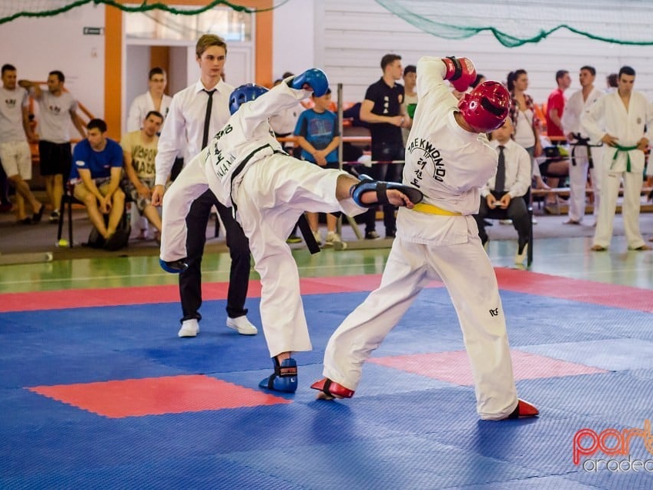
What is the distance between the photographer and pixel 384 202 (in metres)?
4.48

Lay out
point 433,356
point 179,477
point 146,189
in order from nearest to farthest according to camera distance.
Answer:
point 179,477 < point 433,356 < point 146,189

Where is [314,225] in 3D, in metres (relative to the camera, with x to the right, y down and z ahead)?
(-0.13, -0.22, 11.50)

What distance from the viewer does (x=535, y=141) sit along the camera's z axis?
1354 cm

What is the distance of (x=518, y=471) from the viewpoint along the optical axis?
156 inches

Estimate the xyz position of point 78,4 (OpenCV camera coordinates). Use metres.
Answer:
(-2.10, -2.04, 8.91)

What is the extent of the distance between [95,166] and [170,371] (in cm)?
609

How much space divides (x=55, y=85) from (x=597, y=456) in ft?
36.1

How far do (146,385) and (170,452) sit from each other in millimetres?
1218

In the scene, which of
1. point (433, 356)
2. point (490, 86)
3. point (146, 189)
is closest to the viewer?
point (490, 86)

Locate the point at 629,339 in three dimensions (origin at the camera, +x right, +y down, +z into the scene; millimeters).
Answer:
(1902, 592, 6582)

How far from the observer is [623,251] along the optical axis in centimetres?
1153

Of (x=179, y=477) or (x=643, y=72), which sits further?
(x=643, y=72)

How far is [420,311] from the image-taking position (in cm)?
762

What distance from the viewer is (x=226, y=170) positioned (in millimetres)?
5330

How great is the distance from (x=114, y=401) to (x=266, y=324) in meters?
0.83

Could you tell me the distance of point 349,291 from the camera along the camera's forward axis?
859 centimetres

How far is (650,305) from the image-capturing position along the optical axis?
7954mm

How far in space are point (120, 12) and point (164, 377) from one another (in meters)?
11.8

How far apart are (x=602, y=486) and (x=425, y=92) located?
2055 mm

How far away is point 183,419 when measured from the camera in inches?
183

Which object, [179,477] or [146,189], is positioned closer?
[179,477]
